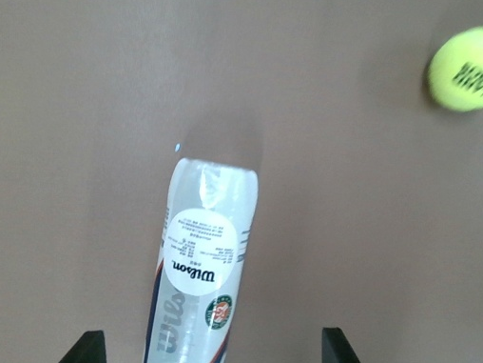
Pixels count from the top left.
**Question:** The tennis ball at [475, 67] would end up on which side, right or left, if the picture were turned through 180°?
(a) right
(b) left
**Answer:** (b)

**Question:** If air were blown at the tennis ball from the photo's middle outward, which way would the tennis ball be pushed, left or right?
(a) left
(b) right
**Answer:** (b)

